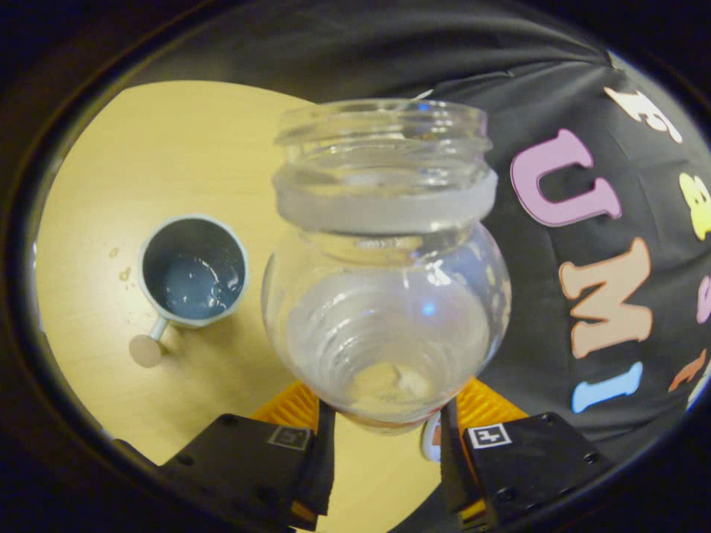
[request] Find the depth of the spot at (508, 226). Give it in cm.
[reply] 57.1cm
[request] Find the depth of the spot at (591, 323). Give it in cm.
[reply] 40.9cm
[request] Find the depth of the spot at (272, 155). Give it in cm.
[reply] 38.3cm
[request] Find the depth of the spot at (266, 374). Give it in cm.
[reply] 25.6cm
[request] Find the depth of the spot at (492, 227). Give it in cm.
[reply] 60.1cm
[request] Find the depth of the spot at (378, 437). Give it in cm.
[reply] 30.0cm
